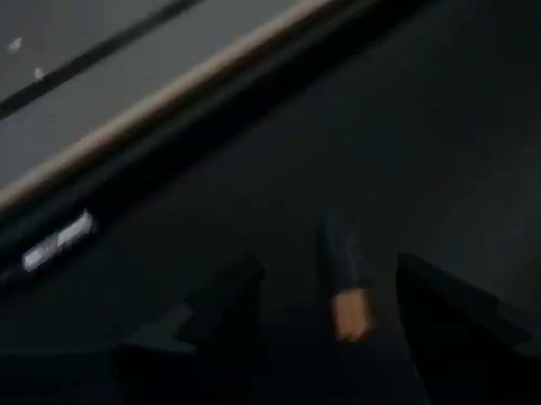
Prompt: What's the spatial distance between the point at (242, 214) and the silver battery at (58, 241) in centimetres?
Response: 8.1

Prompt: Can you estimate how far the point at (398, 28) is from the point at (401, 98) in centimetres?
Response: 4.8

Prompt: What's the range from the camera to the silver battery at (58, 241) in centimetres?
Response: 16.4

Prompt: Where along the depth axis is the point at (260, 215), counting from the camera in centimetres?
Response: 17.1

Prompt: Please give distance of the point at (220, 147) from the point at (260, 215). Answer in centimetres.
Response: 4.2

